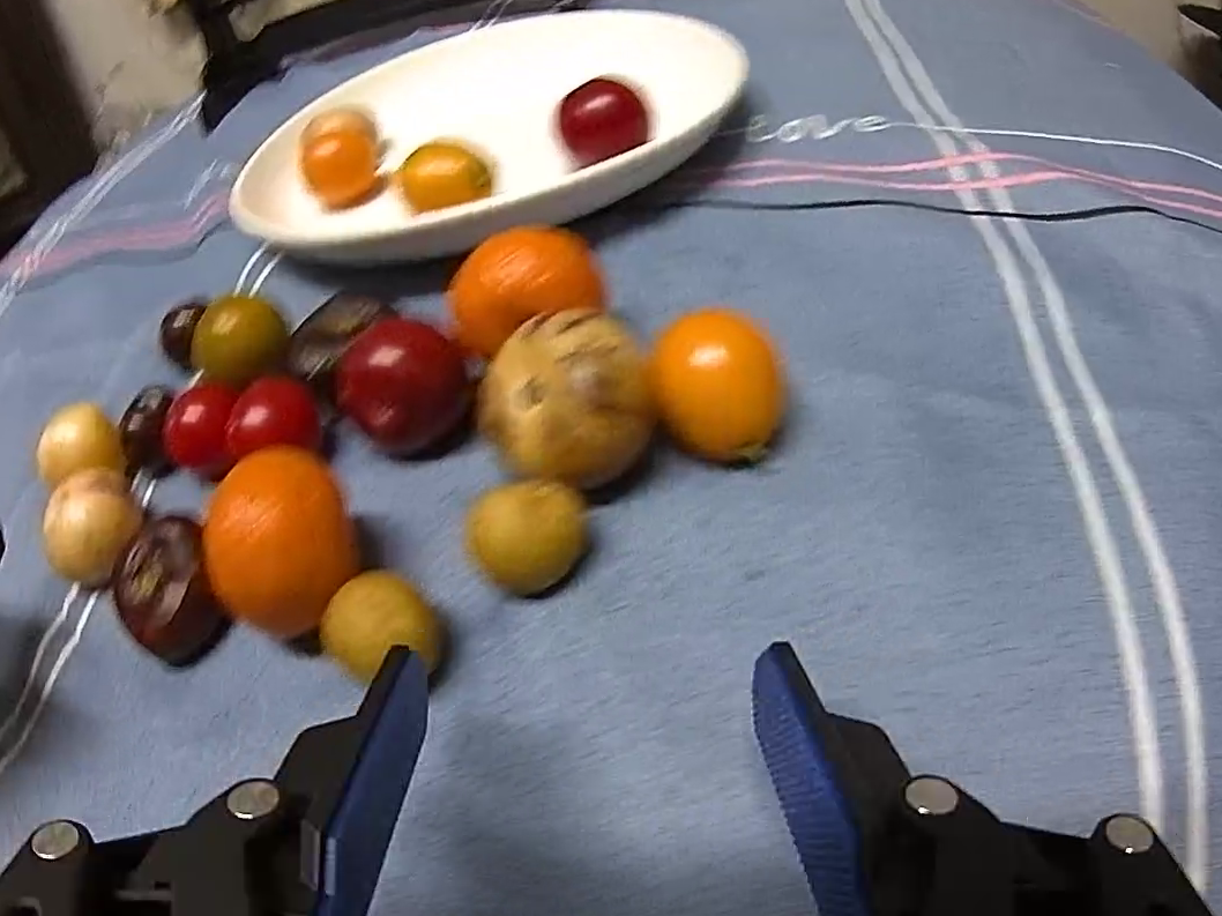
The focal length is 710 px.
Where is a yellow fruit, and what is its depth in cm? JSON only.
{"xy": [529, 531], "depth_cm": 15.5}
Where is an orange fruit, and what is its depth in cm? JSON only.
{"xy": [278, 526], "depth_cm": 14.7}
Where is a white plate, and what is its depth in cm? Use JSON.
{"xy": [490, 88], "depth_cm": 37.1}
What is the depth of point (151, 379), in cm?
26.5
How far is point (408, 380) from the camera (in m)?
0.186
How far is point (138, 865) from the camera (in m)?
0.064
